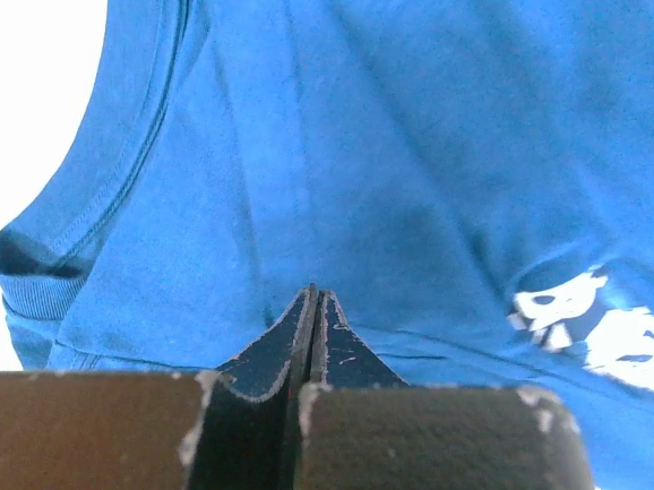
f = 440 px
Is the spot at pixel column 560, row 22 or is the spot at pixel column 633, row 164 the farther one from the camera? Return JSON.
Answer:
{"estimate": "spot at pixel column 633, row 164"}
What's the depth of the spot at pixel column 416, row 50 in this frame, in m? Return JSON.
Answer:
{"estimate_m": 0.166}
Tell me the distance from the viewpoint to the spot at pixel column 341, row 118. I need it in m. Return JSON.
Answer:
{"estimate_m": 0.169}
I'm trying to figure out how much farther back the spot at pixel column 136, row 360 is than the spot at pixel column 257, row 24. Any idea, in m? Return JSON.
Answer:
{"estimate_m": 0.038}
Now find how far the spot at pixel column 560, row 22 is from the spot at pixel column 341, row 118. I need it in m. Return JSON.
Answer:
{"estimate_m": 0.089}
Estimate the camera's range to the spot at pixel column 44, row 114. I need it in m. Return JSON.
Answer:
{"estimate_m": 0.168}
